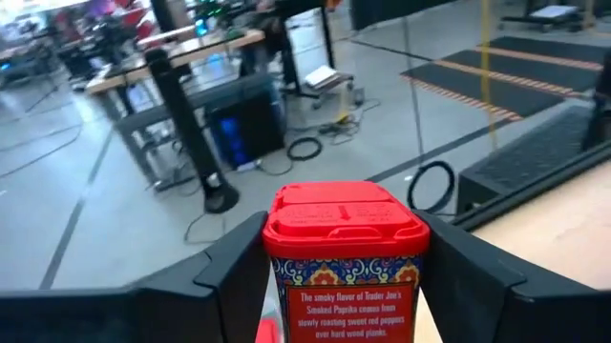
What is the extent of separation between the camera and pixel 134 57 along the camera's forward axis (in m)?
1.705

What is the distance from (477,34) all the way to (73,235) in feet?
15.302

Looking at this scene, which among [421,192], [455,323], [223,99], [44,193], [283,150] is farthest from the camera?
[44,193]

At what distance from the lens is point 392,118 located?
256.5cm

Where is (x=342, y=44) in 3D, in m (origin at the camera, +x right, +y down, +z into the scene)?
(0.496, -1.892, 4.473)

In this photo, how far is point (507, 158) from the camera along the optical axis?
92.9 cm

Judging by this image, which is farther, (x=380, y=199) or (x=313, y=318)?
(x=380, y=199)

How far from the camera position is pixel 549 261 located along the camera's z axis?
0.365 meters

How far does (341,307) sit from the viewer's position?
0.083 meters

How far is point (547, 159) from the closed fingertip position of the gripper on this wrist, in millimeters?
1024

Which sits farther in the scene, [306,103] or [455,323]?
[306,103]

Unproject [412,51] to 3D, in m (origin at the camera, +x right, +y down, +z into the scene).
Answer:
(1.326, -1.554, 3.893)

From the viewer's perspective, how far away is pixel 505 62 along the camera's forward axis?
9.882 ft

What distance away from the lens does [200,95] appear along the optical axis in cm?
214.4

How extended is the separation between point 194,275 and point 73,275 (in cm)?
225.0

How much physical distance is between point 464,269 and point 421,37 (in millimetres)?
4859

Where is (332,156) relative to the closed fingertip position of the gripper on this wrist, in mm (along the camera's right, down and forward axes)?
(169, -148, 2146)

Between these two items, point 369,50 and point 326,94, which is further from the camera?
point 369,50

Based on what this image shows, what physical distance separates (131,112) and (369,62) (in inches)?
111.19

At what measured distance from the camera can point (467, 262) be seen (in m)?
0.069

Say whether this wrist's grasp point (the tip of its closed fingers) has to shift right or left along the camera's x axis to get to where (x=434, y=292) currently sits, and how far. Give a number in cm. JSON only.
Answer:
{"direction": "right", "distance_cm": 2.5}

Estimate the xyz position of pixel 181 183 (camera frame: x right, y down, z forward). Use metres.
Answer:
(-0.968, 0.068, 2.368)

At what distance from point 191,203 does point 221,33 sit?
1.115m

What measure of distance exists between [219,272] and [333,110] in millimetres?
2851

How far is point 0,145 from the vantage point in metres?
3.697

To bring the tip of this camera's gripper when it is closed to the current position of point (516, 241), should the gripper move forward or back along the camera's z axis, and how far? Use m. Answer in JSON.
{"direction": "forward", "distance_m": 0.286}

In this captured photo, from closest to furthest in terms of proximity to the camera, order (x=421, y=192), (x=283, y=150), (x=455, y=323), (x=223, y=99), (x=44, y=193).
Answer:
1. (x=455, y=323)
2. (x=421, y=192)
3. (x=223, y=99)
4. (x=283, y=150)
5. (x=44, y=193)
